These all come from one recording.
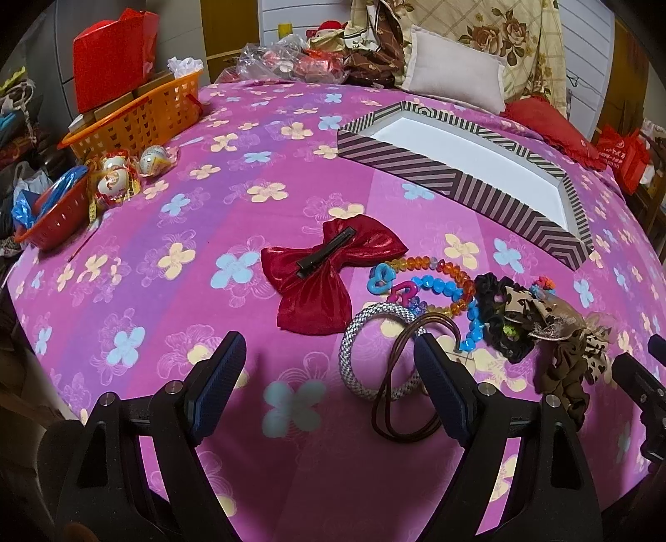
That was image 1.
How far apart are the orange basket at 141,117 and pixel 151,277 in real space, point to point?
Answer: about 33.3 cm
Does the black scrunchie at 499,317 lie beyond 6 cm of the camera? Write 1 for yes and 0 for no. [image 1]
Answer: 1
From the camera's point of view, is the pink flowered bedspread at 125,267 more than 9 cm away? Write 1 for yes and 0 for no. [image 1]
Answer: 1
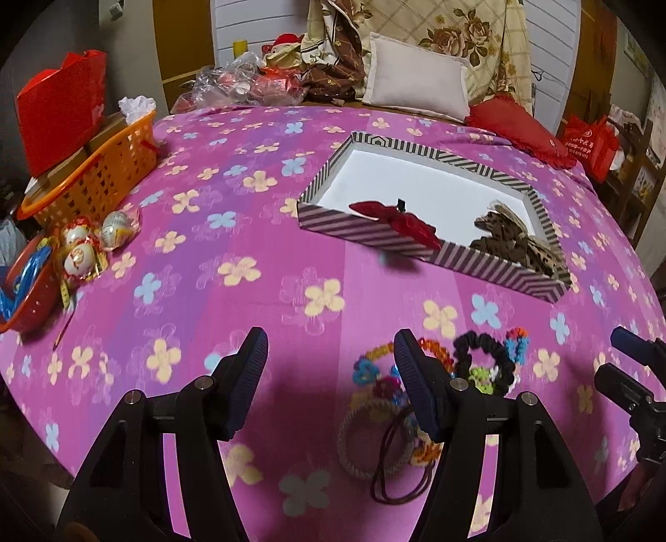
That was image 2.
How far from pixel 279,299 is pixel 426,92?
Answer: about 89.9 cm
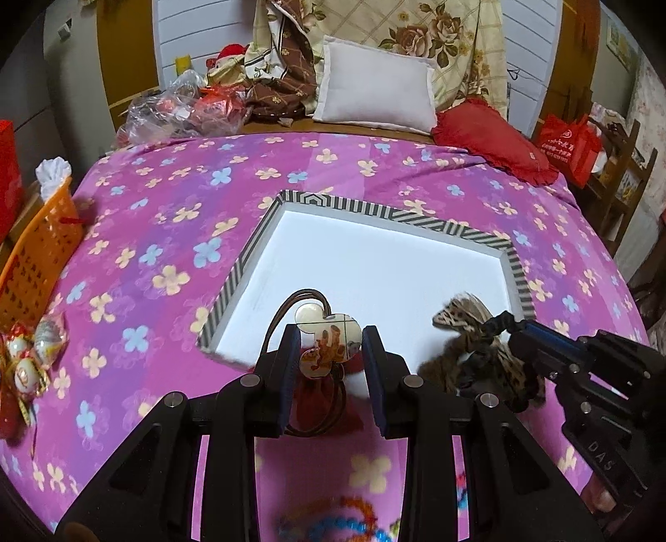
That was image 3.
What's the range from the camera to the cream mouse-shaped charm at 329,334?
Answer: about 12.1 cm
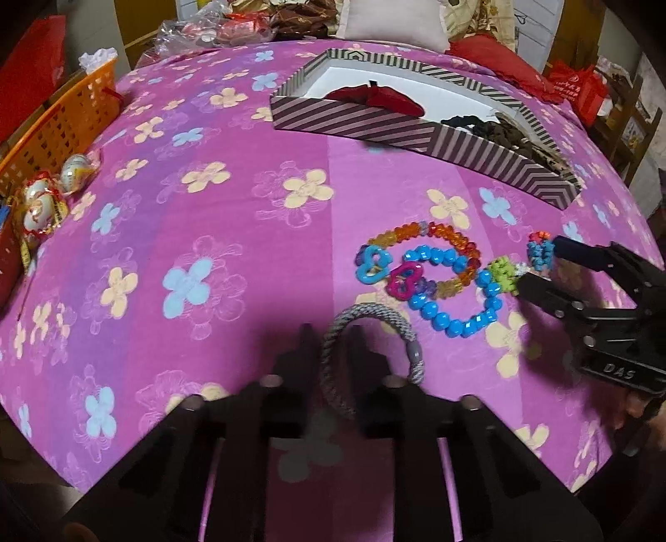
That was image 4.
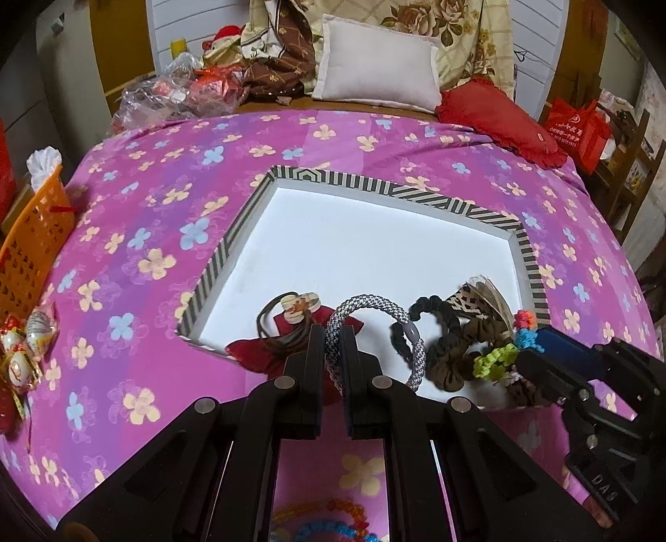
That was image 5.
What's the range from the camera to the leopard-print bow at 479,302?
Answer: about 21.7 cm
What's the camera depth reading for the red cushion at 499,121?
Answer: about 49.2 cm
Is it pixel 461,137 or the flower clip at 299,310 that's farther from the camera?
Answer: pixel 461,137
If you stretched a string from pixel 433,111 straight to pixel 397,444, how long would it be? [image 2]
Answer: about 95.7 cm
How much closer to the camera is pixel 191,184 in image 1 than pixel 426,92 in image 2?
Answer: 42.5 cm
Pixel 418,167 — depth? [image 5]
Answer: about 37.3 cm
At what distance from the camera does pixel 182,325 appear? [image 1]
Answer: about 16.0 cm
